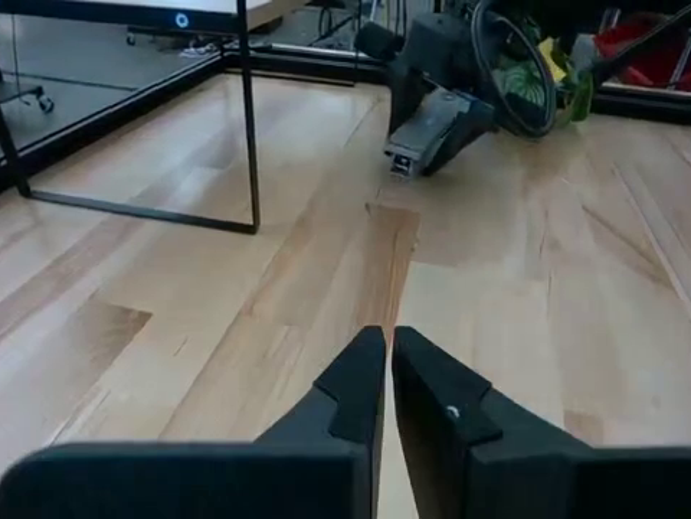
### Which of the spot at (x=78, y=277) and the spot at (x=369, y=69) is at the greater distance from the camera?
I'd go with the spot at (x=369, y=69).

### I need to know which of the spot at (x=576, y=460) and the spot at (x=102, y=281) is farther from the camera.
The spot at (x=102, y=281).

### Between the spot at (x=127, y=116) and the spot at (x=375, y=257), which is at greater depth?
Farther: the spot at (x=127, y=116)

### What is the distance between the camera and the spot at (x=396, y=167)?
Estimated at 0.444 m.

